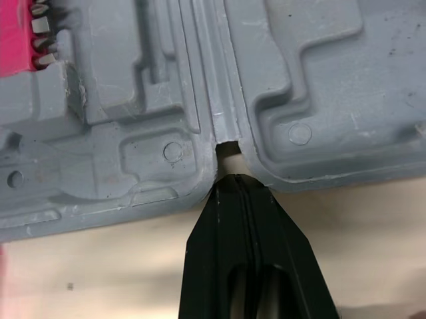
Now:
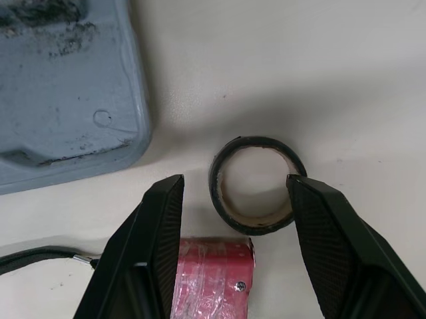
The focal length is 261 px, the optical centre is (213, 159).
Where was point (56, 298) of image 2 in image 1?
out of view
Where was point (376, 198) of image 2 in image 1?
out of view
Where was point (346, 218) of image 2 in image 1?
on the gripper
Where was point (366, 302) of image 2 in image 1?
on the gripper
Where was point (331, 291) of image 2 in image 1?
on the gripper
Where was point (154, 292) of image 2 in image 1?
on the gripper
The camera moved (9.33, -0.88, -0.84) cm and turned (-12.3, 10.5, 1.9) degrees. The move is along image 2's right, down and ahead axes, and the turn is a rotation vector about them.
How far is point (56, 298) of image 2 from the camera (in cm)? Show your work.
Match in image 1: out of view, so can't triangulate
Estimated depth ~ 11.4 cm
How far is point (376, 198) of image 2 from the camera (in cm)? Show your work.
Match in image 1: out of view, so can't triangulate
Estimated depth ~ 11.0 cm
